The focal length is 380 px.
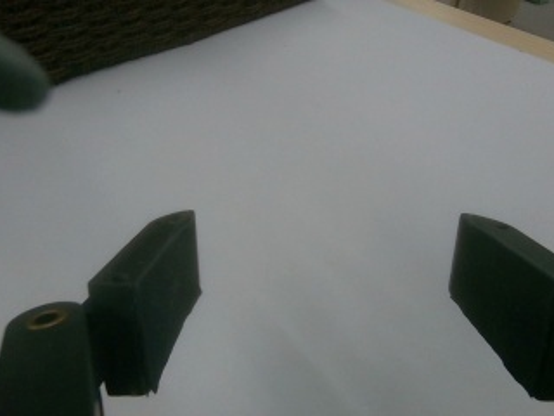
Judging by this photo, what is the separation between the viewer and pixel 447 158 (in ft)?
0.842

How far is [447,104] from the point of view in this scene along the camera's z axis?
0.299 metres

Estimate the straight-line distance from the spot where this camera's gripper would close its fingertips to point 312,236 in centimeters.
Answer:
10.6

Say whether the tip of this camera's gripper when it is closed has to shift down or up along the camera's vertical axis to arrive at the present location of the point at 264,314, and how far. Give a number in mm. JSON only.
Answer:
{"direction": "down", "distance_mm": 46}

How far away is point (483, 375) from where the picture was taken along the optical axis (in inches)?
6.38

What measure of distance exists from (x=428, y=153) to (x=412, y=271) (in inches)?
4.00

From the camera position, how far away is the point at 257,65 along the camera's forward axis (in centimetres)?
35.3

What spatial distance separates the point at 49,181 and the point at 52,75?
0.134 metres

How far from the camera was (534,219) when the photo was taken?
21.8cm

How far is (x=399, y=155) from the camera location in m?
0.261

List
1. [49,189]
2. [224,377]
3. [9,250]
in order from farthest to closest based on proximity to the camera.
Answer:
[49,189] > [9,250] > [224,377]

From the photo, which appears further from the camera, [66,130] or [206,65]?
[206,65]

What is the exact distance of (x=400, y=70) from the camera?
13.28 inches

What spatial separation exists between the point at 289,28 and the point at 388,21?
0.357ft

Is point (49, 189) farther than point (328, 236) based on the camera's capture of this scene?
Yes

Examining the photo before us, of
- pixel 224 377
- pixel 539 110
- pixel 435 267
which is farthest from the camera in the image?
pixel 539 110

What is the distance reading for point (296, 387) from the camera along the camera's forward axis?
0.163m

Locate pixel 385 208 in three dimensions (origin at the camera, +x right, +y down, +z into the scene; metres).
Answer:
(0.067, 0.001, 0.229)

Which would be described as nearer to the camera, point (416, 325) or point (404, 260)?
point (416, 325)

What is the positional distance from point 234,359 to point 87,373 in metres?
0.128

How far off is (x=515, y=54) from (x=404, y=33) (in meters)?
0.108

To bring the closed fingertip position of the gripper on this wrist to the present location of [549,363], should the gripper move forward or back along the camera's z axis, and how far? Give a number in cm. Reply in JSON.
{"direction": "back", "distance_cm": 4.4}

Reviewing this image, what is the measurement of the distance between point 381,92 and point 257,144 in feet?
0.399

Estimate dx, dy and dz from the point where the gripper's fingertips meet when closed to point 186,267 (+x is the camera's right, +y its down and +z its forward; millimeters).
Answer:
(-34, 8, -22)

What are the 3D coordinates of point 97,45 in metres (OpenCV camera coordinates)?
(-0.162, -0.147, 0.344)

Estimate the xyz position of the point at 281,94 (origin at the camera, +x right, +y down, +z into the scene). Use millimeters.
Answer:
(4, -96, 317)

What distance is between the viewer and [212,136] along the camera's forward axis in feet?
0.931
